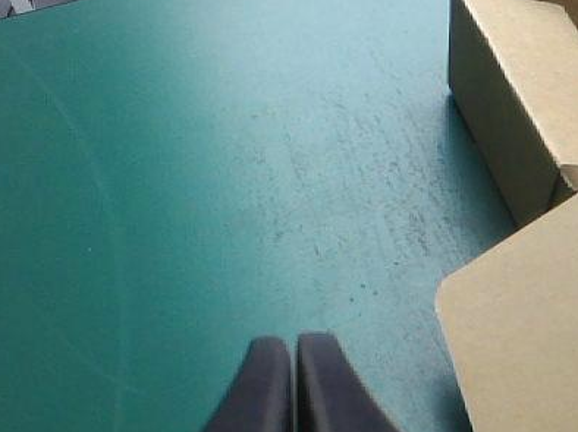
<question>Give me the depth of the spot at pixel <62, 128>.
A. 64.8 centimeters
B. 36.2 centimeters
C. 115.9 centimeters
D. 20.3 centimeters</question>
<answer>A.</answer>
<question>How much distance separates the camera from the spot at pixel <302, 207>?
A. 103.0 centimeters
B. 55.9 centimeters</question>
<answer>B.</answer>
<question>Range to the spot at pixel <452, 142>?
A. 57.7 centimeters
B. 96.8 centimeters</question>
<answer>A.</answer>
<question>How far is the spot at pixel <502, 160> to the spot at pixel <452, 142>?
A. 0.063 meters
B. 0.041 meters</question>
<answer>A.</answer>
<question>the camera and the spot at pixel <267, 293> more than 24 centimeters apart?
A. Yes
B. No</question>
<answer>A.</answer>
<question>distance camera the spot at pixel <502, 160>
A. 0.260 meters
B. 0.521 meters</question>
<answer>B.</answer>
